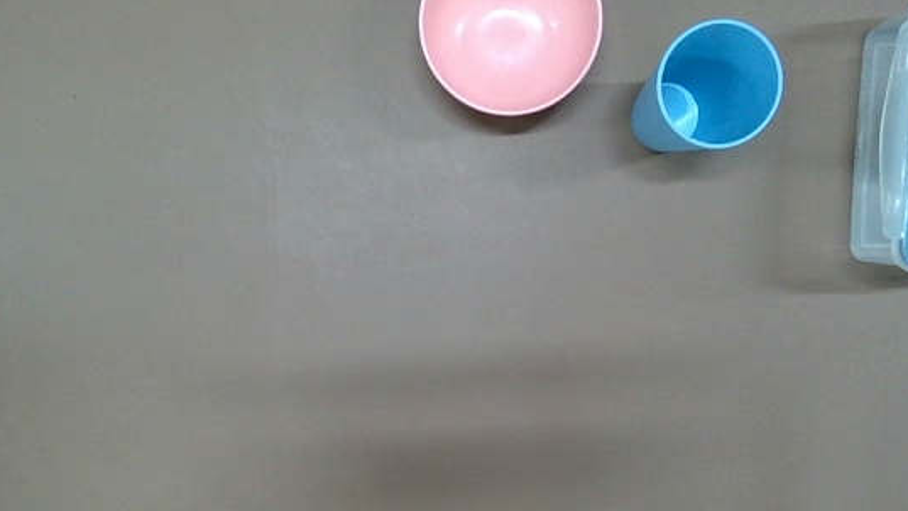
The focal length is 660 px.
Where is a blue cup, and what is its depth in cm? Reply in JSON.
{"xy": [712, 92], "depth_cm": 50.5}
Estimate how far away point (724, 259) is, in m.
0.548
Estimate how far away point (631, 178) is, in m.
0.543
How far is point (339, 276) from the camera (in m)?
0.557
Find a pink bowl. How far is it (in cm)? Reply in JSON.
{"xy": [509, 17], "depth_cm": 51.8}
